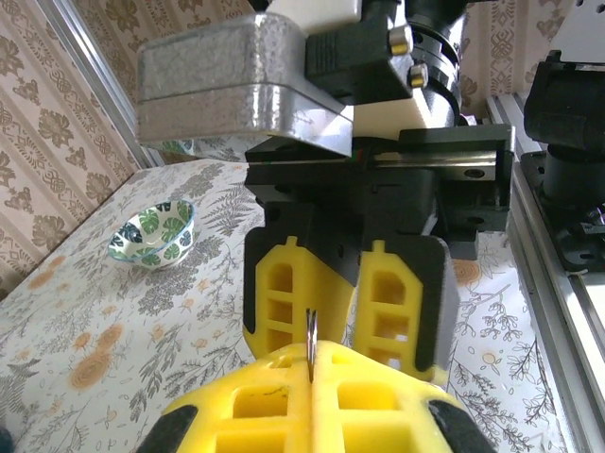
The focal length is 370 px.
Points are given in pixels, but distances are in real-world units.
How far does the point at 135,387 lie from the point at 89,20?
2.279 ft

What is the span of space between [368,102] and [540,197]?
38.1 cm

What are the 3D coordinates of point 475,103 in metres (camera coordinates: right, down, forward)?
(0.296, -0.215, 0.635)

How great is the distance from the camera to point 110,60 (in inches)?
29.25

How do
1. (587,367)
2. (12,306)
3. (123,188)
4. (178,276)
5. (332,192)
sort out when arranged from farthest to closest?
(123,188) → (12,306) → (178,276) → (587,367) → (332,192)

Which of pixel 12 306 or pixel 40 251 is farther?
pixel 40 251

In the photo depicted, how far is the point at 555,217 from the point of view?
0.363 meters

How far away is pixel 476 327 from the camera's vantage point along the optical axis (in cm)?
30.7

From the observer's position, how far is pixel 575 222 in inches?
13.84

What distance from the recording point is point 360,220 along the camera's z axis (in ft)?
0.487

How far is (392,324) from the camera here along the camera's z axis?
11.4cm

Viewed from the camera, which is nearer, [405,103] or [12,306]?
[405,103]

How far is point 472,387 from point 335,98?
26.8 cm

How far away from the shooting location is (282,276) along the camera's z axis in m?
0.133

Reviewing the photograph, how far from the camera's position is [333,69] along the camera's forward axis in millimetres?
70

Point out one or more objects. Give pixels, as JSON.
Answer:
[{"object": "keyring", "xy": [309, 342]}]

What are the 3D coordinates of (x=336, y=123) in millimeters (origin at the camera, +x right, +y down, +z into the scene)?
(7, -24, 85)

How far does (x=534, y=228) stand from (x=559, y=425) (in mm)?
196
